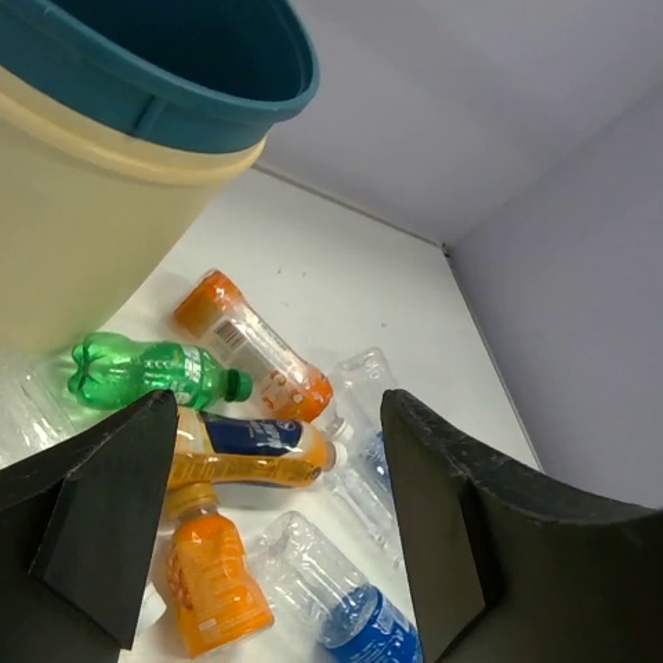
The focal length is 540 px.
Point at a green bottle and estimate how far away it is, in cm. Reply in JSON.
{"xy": [118, 366], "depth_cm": 41.4}
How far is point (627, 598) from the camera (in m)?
0.044
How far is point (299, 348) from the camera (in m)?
0.635
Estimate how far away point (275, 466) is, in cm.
45.5
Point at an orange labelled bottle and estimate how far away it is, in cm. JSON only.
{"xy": [216, 314], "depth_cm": 50.6}
